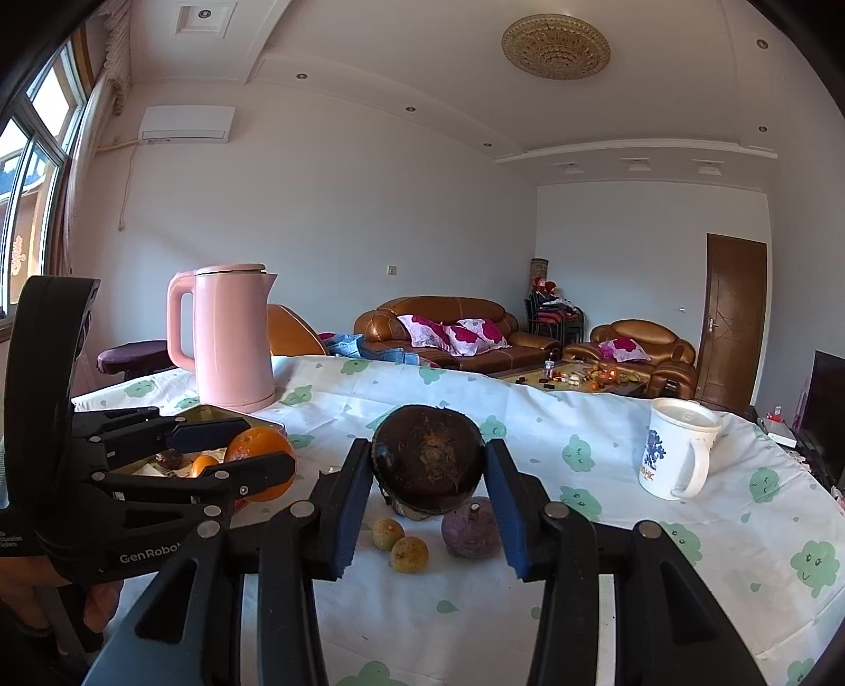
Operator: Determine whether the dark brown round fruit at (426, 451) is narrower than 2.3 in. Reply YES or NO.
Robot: YES
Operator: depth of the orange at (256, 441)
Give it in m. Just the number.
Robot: 0.162
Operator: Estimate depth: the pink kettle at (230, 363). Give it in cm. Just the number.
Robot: 42.8
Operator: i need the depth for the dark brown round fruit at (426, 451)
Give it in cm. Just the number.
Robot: 10.7
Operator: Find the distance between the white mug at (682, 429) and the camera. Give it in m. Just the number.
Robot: 0.249
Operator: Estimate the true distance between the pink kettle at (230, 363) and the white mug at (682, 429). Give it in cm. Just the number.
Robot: 58.9
